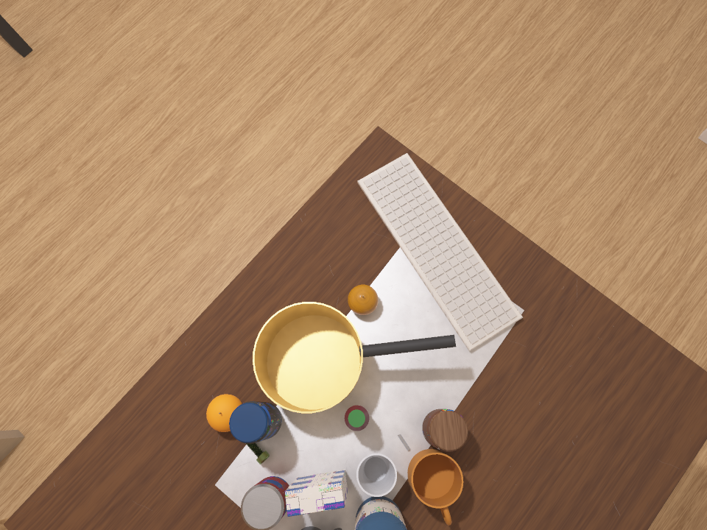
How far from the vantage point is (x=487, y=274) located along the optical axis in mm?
1071

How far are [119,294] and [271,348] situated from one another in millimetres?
1217

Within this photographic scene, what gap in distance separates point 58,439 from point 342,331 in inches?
55.73

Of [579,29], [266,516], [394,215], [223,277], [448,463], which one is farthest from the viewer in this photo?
[579,29]

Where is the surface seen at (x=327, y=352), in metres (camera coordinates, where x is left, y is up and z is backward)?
(0.053, -0.178, -1.047)

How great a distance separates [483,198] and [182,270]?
1.24 metres

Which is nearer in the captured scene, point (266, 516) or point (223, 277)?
point (266, 516)

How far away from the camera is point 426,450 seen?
0.97 m

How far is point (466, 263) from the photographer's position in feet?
3.54

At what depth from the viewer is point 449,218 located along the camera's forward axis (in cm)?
110.8

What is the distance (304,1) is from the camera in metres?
2.36

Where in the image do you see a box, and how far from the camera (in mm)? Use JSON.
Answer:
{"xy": [317, 493], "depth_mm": 820}

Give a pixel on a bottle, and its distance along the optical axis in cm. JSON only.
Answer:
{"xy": [356, 418], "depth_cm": 90.9}

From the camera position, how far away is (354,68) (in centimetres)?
226.5

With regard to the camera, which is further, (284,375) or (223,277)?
(223,277)

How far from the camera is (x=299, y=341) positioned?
1.05m

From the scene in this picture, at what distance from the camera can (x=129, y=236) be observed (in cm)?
207.6

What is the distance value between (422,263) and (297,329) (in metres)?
0.29

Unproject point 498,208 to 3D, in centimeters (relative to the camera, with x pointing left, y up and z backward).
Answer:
(-58.1, 22.6, -207.9)
